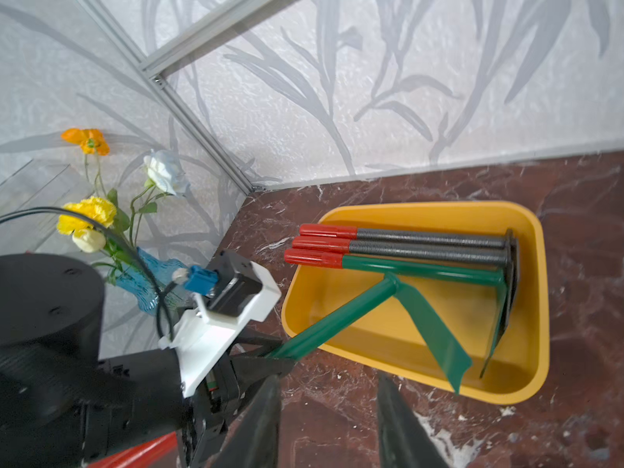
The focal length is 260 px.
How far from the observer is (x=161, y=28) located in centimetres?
57.9

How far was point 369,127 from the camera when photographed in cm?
58.1

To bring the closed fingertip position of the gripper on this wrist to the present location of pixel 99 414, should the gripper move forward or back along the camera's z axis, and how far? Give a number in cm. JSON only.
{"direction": "forward", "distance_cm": 6.9}

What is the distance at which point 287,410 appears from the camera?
423mm

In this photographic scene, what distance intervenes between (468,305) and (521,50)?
1.213ft

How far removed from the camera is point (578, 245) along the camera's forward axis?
348 mm

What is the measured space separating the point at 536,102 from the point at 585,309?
1.049 ft

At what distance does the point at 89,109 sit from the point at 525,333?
2.893 ft

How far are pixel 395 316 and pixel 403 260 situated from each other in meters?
0.085

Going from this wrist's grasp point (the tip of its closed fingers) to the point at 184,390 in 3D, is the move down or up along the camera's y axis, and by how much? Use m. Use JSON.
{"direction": "down", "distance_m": 0.051}

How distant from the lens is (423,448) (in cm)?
6.1

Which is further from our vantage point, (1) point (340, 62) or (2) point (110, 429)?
(1) point (340, 62)

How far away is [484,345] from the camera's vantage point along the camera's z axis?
0.337m

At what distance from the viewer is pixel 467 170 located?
1.671 ft

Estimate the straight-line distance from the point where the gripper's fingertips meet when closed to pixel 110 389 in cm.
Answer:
14.8

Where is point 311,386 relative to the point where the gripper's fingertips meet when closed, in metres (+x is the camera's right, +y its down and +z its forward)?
(-0.006, 0.179, 0.331)

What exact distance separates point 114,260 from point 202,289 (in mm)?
466

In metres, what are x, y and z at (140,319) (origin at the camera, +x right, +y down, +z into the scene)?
(-0.421, 0.199, 0.675)

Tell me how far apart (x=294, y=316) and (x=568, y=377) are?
367mm

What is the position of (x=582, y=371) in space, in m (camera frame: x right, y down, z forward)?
(0.308, 0.146, 0.281)

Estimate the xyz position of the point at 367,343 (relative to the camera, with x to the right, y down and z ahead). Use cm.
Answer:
(8.9, 16.2, 41.3)

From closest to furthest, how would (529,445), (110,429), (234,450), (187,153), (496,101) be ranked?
(234,450)
(110,429)
(529,445)
(496,101)
(187,153)

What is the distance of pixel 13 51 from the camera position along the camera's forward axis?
0.512 metres

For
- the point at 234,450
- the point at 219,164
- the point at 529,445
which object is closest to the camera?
the point at 234,450

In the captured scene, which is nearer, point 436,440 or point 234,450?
point 234,450

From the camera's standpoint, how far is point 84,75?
1.937ft

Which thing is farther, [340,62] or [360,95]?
[360,95]
